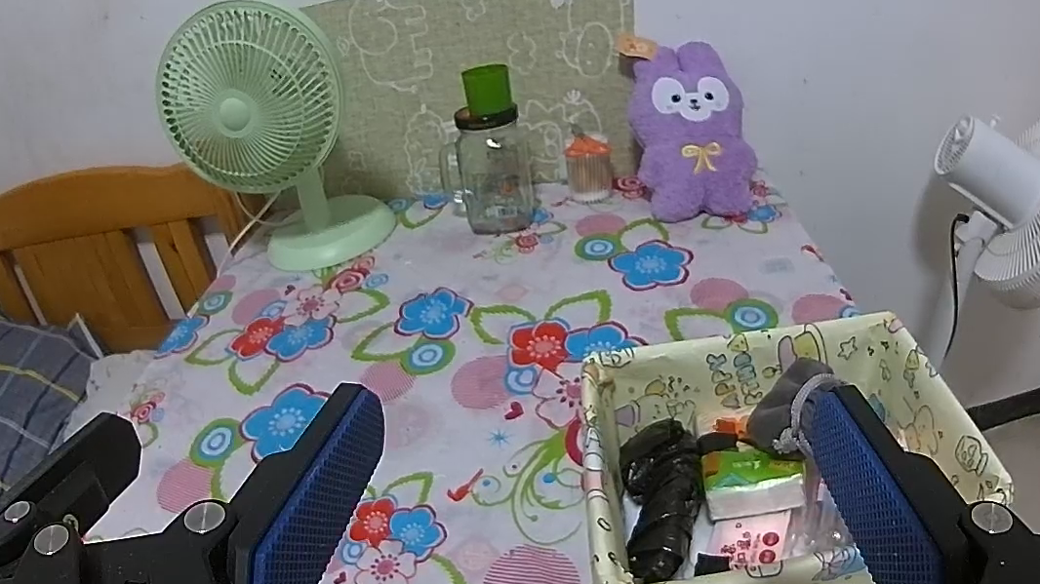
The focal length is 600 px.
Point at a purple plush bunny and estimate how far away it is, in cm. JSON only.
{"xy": [685, 108], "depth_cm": 67.4}
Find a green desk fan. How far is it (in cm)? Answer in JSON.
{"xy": [246, 78], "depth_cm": 49.9}
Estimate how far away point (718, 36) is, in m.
0.736
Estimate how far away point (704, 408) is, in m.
0.347
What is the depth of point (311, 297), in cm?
59.7
